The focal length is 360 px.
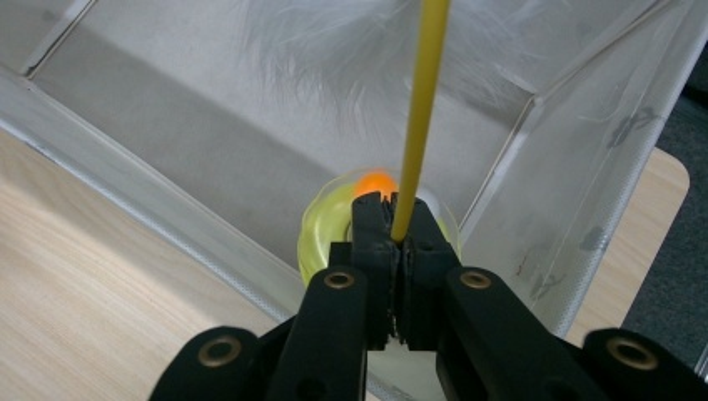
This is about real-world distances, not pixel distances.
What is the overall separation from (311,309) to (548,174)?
21.5 centimetres

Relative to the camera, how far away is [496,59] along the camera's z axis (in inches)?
13.62

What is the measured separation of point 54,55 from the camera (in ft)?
1.217

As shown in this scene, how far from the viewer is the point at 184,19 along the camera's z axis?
1.226ft

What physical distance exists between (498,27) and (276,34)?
212mm

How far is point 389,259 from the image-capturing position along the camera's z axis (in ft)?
0.277

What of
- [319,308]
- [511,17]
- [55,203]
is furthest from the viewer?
[55,203]

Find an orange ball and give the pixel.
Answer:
(373, 181)

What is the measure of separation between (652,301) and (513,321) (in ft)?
3.706

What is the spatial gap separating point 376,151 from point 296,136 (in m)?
0.078

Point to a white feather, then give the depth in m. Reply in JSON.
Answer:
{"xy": [351, 57], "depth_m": 0.362}

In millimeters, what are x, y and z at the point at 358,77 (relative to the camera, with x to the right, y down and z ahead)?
(5, -121, 358)

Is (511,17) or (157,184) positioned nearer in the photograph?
(511,17)

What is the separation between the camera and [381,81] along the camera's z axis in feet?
1.171

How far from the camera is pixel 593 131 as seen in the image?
0.662 ft

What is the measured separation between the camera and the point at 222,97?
35.8 centimetres

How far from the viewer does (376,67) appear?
359mm

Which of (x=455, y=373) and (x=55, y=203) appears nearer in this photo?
(x=455, y=373)

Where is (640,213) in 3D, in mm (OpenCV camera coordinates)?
(267, 12, 335)
